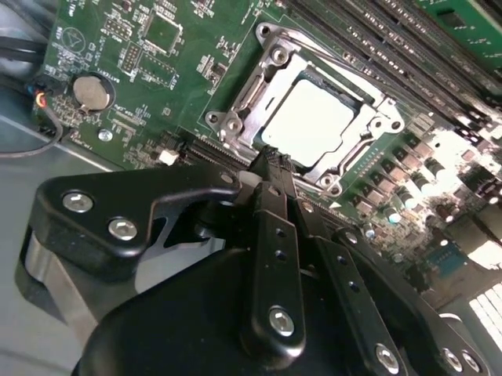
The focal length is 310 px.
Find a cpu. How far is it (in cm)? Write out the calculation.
Location: (307, 119)
Edges: (280, 107), (338, 143)
Size in the image = sqrt((338 - 280)^2 + (143 - 107)^2) = 68 px
Physical size ≈ 4.1 cm
Distance = focal length * physical size / size in the image = 310 * 4.1 / 68 = 18.7 cm
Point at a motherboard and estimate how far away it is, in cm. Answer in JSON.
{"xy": [169, 70], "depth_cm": 17.3}
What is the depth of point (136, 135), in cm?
19.4
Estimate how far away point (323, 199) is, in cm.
21.6
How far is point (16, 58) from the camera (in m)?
0.181
